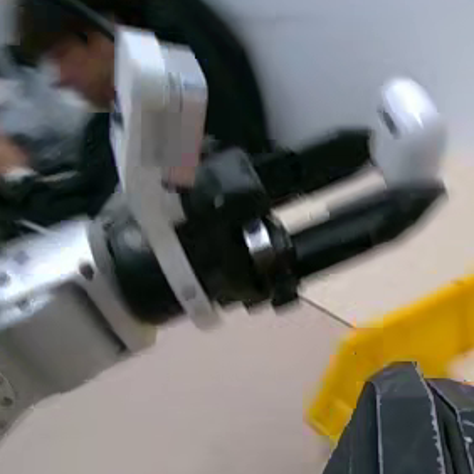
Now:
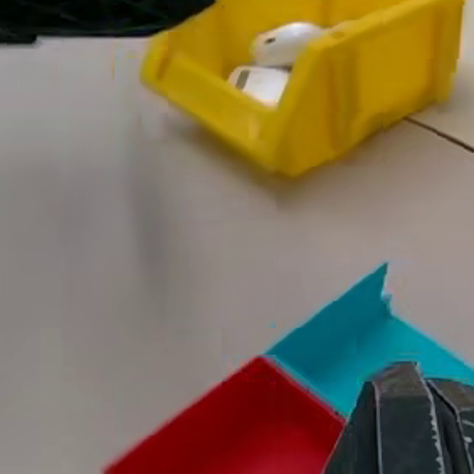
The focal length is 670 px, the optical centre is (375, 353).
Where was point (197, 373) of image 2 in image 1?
out of view
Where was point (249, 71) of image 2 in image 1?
hidden
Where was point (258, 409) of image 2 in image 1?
out of view
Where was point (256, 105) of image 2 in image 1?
hidden
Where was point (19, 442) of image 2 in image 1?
out of view
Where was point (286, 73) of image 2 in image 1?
hidden
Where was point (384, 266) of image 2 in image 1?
out of view
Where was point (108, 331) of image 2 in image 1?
out of view
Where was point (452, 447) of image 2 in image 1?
on the gripper
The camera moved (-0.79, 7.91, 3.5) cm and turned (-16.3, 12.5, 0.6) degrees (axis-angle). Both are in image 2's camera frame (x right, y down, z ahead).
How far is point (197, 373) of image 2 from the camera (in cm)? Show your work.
In image 1: out of view, so can't triangulate
Depth by eye ≈ 29.1 cm
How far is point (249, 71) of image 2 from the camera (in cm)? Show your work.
In image 1: hidden, so can't triangulate
Depth by eye ≈ 39.3 cm
